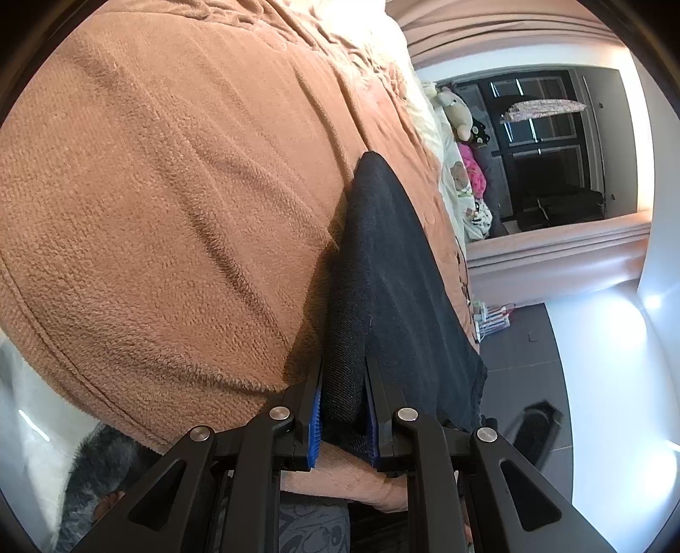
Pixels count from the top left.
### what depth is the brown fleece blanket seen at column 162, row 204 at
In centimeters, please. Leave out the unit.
7.2

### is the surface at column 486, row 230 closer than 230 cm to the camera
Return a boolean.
True

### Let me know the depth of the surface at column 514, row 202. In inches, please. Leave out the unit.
83.1

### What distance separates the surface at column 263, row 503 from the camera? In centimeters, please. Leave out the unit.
4.3

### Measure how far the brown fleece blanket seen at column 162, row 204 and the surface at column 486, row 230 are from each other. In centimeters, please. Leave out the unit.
201.6

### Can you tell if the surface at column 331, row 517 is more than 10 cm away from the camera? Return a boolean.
True

